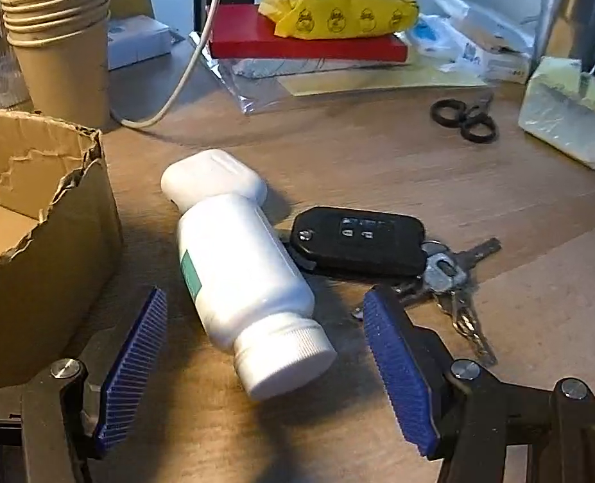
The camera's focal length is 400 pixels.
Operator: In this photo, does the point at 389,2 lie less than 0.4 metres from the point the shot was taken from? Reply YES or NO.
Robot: YES
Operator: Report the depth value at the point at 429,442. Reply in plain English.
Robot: From the look of it, the point at 429,442 is 0.07 metres from the camera.
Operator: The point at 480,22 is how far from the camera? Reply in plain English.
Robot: From where the picture was taken, the point at 480,22 is about 0.33 metres away.
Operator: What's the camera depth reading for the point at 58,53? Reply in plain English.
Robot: The z-distance from the camera to the point at 58,53 is 0.18 metres.
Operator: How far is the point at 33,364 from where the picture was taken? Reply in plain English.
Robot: Looking through the camera, the point at 33,364 is about 0.11 metres away.
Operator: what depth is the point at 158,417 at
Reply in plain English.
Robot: Along the camera's viewing axis, the point at 158,417 is 0.13 metres out.
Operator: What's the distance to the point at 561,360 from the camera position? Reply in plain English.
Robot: In camera coordinates, the point at 561,360 has a depth of 0.16 metres.
